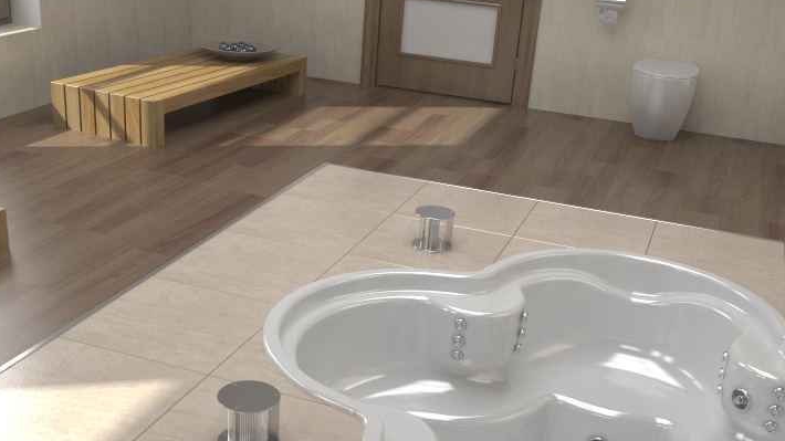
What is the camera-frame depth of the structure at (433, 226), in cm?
364.5
